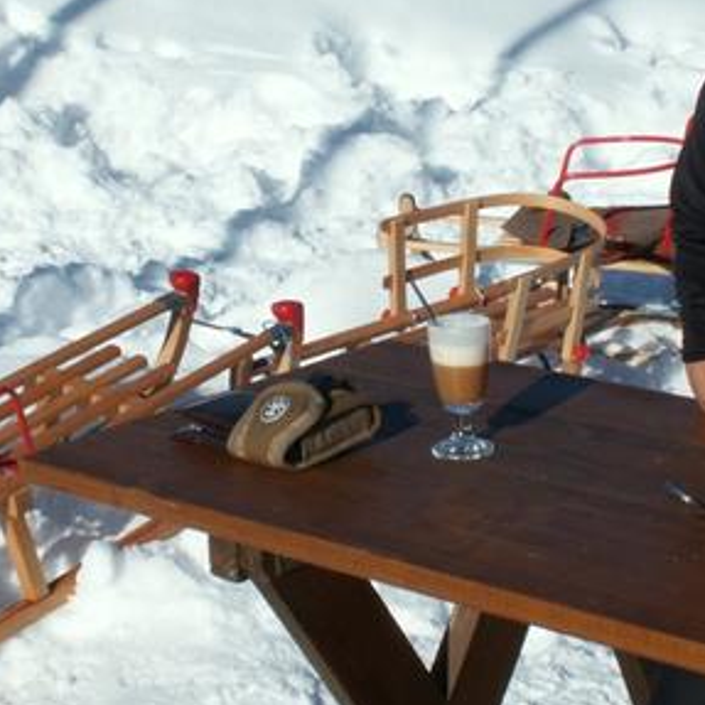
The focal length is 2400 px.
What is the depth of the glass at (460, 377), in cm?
252.4
